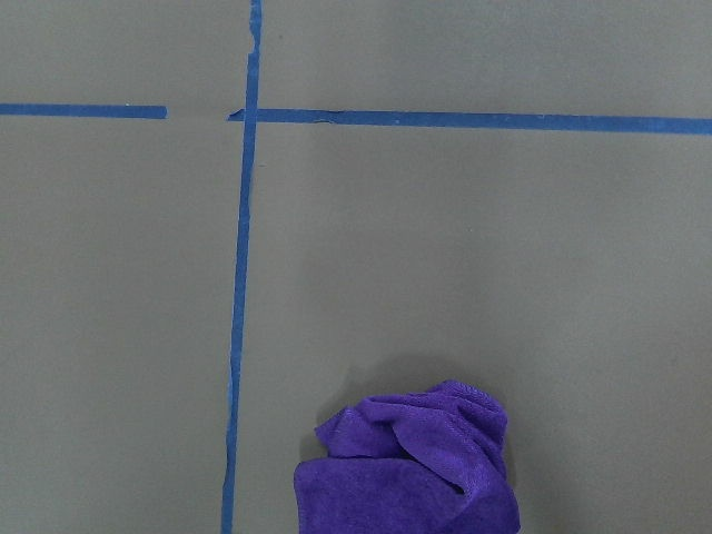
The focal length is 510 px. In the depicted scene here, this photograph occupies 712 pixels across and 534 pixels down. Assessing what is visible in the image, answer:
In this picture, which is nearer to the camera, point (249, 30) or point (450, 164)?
point (450, 164)

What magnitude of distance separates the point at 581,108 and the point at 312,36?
0.640 feet

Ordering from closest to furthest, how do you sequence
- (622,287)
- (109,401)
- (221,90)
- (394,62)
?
(622,287), (394,62), (221,90), (109,401)

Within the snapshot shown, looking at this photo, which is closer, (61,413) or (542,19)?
(542,19)

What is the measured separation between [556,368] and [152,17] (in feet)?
1.316

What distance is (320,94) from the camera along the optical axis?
377 millimetres

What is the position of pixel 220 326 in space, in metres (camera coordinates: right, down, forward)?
(-0.108, 0.048, 0.407)

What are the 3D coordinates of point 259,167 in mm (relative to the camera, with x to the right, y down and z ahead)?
(-74, -75, 391)

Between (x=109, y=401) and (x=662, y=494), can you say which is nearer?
(x=662, y=494)

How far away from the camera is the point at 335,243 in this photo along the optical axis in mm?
382

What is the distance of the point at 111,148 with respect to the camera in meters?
0.418

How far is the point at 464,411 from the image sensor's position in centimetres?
34.8

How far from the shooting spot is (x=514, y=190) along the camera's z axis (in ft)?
1.151

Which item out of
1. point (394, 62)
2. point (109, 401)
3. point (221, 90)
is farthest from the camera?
point (109, 401)

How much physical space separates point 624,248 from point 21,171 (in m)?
0.478

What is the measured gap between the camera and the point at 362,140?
0.372m

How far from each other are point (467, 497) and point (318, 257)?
0.623 feet

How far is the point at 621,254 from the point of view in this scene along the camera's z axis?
0.338 metres

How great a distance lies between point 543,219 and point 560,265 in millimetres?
33

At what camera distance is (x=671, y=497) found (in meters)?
0.341

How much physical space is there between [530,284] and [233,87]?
26.3 cm

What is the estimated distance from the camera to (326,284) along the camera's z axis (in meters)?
0.386

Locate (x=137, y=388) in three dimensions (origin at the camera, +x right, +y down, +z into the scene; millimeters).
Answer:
(-183, 103, 427)
